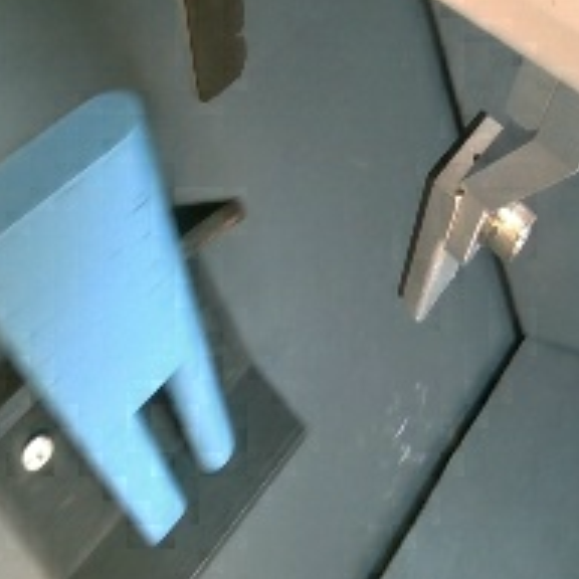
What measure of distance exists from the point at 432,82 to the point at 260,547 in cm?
25.5

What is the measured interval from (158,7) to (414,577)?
0.980 ft

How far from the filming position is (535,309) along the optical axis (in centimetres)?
37.7

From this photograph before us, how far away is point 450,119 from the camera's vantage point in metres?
0.338

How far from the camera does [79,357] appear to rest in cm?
13.4

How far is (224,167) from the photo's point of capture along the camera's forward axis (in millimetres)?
247

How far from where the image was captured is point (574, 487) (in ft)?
1.127

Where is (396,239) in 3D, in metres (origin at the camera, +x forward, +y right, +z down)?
(0.317, 0.072, -0.025)

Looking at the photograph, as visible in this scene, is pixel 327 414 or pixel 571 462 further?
pixel 571 462

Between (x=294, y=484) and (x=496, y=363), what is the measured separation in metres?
0.198

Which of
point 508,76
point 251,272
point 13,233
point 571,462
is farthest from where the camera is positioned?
point 571,462

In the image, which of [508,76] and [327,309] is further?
[508,76]

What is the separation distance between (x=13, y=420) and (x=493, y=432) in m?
0.320

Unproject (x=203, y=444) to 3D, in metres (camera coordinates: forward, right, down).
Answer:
(0.212, -0.038, 0.052)

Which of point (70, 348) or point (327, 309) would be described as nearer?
point (70, 348)

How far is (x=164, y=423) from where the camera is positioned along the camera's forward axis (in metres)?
0.231

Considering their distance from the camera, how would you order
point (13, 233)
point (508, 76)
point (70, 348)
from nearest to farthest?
1. point (13, 233)
2. point (70, 348)
3. point (508, 76)

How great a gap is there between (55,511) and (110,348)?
0.331ft

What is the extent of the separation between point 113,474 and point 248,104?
155 mm

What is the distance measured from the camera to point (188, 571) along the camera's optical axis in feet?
0.696

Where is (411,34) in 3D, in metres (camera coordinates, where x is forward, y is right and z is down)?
(0.313, 0.083, -0.130)

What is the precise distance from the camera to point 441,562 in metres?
0.318

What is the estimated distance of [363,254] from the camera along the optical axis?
30.2 cm
